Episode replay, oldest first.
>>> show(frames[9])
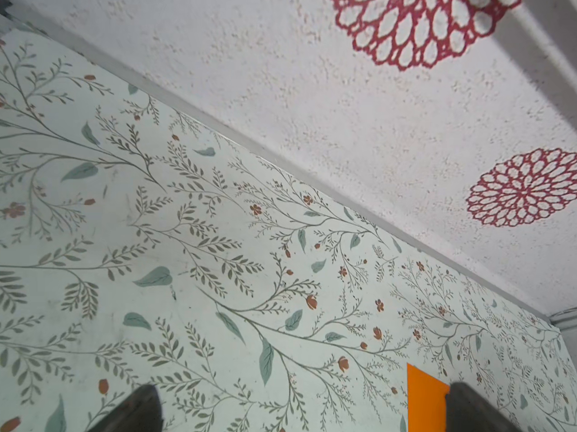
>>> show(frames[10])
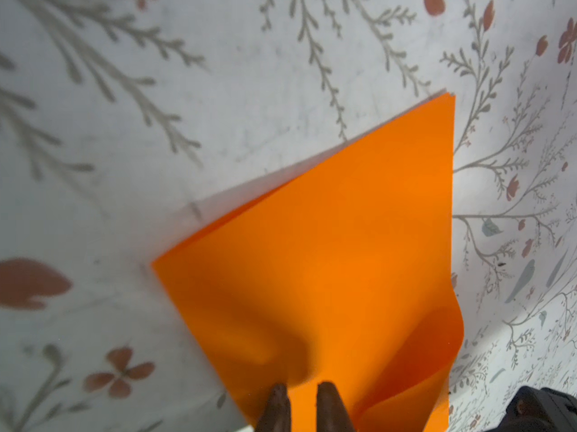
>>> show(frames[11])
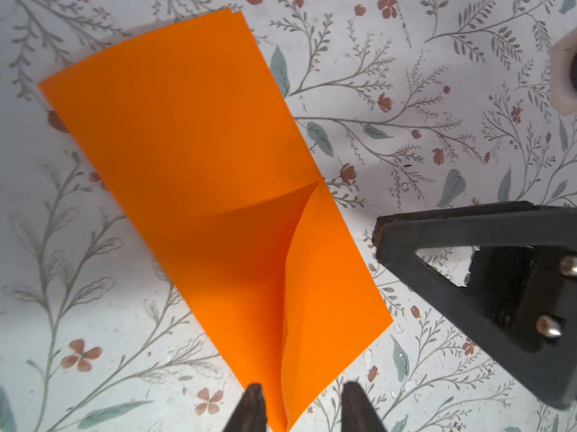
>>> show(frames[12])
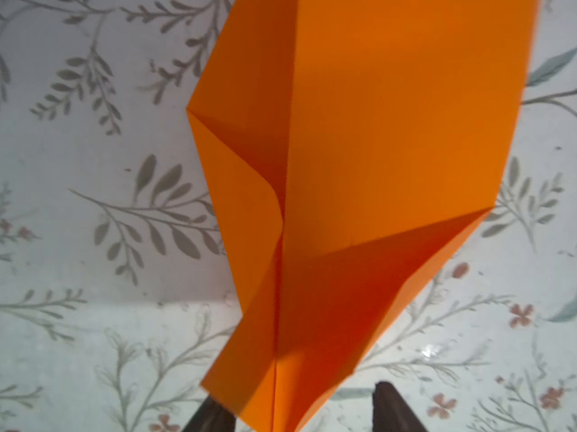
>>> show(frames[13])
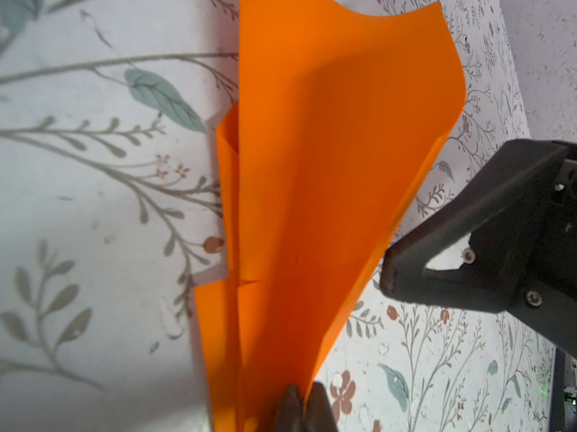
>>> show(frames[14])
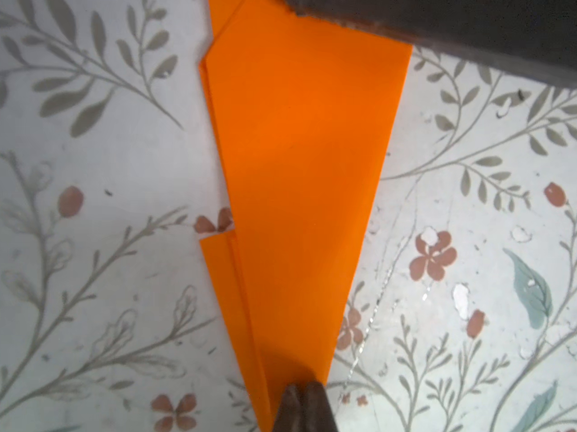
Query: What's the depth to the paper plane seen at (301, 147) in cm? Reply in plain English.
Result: The range from the camera to the paper plane seen at (301, 147) is 8.8 cm.
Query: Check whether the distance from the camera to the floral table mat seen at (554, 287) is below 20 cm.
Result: yep
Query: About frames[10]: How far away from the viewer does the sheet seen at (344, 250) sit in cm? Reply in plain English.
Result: Relative to the camera, the sheet seen at (344, 250) sits at a depth of 8.9 cm.
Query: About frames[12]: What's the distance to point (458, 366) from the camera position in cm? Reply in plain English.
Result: From where the picture was taken, point (458, 366) is about 13.4 cm away.
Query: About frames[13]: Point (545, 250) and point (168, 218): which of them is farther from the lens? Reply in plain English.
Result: In terms of distance to the camera, between point (545, 250) and point (168, 218) the larger belongs to point (545, 250).
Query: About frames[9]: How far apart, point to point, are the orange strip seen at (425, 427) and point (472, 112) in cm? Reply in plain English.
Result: As the crow flies, the orange strip seen at (425, 427) to point (472, 112) is 38.9 cm.
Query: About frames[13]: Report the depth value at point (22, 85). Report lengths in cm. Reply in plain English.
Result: Point (22, 85) appears at a camera distance of 6.9 cm.
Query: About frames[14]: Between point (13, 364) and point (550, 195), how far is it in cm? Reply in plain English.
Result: A string stretched from point (550, 195) to point (13, 364) would measure 17.3 cm.
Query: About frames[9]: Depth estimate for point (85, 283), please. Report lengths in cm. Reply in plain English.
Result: In camera coordinates, point (85, 283) has a depth of 25.5 cm.
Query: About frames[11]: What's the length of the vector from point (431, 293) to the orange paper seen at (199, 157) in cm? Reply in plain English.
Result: Taking depth into account, point (431, 293) and the orange paper seen at (199, 157) are 12.2 cm apart.
